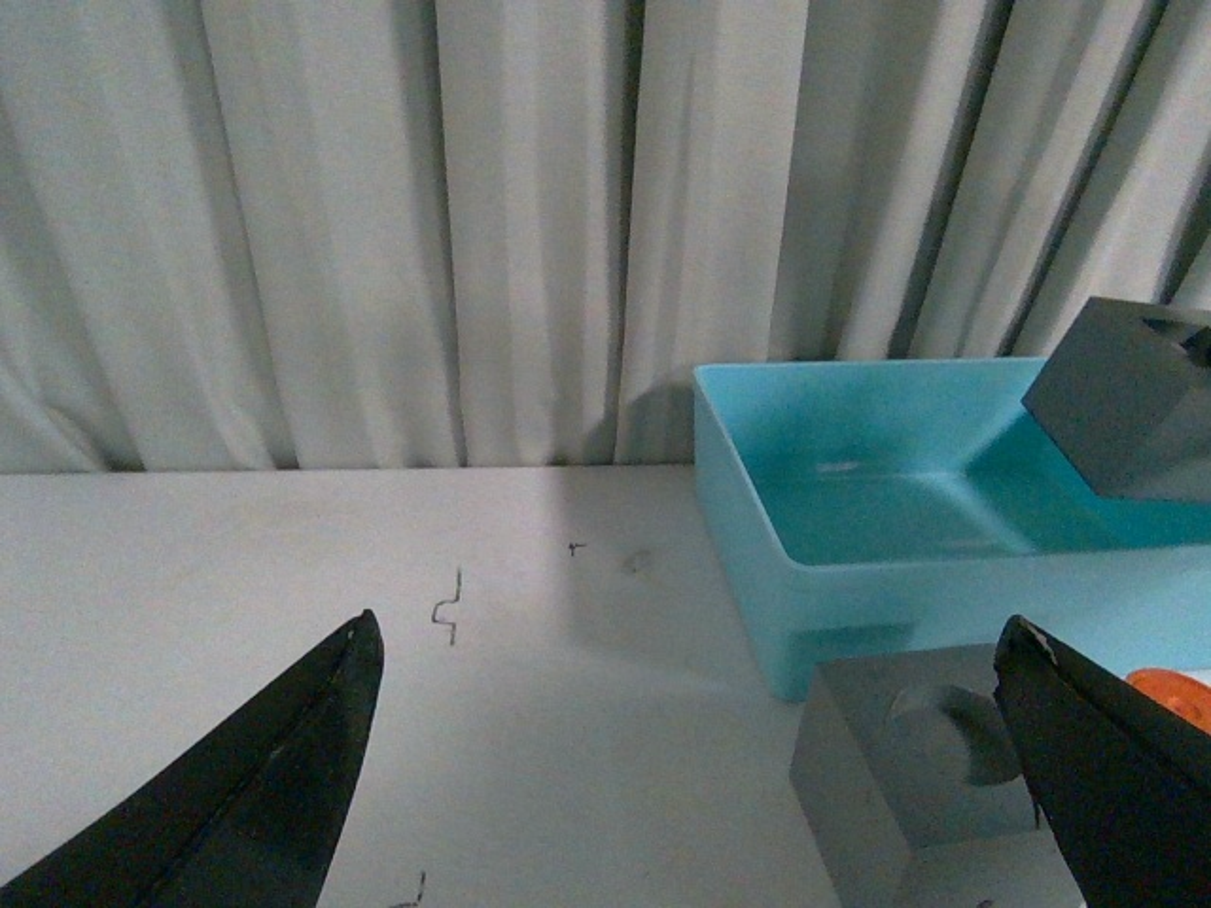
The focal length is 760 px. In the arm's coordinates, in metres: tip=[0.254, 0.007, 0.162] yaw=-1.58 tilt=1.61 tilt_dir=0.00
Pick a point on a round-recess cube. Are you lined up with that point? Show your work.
Round-recess cube: at (928, 776)
Spot straight below the gripper: below the picture
Offset right in the picture ~ 0.119 m
Offset up in the picture ~ 0.116 m
Picture right, in the arm's axes = (cos(yaw), sin(yaw)) = (cos(-1.58), sin(-1.58)) = (-0.009, -1.000)
Picture up, in the arm's axes = (-sin(yaw), cos(yaw)) = (1.000, -0.009)
Move = offset right * picture right + offset up * picture up = 0.119 * (-0.009, -1.000) + 0.116 * (1.000, -0.009) = (0.115, -0.120) m
New position = tip + move = (0.254, 0.007) + (0.115, -0.120) = (0.369, -0.113) m
Length of the move = sqrt(0.115**2 + (-0.120)**2) = 0.166 m
Lined up (within 0.02 m)? 0.166 >= 0.02, so no
